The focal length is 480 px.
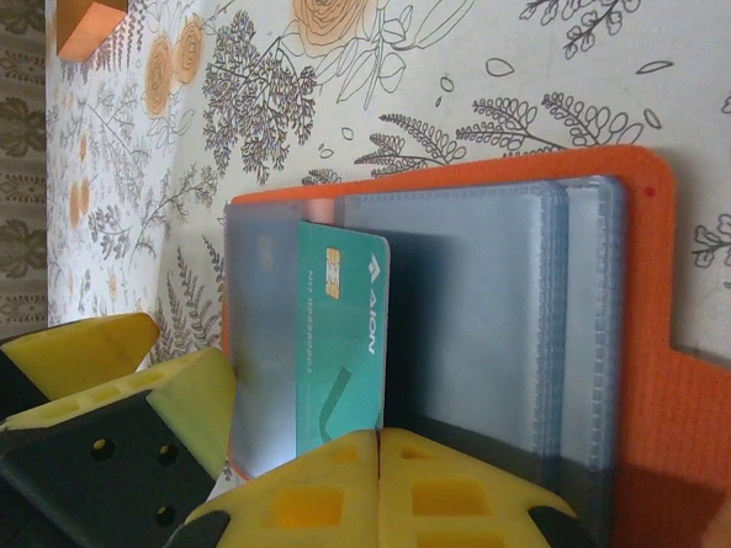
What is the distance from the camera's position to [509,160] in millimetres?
88

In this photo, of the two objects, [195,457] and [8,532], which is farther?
[195,457]

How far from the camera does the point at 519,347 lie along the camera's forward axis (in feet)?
0.27

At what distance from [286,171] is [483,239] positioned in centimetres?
8.6

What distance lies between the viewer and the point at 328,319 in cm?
11.4

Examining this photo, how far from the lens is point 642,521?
0.241ft

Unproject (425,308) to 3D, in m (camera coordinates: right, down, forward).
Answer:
(0.012, 0.007, 0.099)

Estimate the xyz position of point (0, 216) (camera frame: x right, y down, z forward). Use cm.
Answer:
(-41.9, -6.7, 55.2)

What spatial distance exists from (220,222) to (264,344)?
2.49 inches

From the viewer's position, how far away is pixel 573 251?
0.247 feet

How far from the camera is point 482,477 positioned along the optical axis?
7.1cm

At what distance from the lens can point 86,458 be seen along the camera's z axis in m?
0.12

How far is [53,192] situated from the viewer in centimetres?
47.8

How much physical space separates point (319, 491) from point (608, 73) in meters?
0.08

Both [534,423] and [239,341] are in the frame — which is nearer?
[534,423]

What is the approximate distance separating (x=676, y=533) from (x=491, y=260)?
5.0cm

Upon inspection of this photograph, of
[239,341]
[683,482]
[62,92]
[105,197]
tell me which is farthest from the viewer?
[62,92]

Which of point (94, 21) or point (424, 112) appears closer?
point (424, 112)

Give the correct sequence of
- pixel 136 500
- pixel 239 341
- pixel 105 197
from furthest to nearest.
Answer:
pixel 105 197 > pixel 239 341 > pixel 136 500

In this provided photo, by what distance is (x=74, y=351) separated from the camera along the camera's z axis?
0.23 metres

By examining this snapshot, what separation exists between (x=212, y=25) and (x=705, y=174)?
7.46 inches

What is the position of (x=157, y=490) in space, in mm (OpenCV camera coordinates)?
(-58, 60, 134)
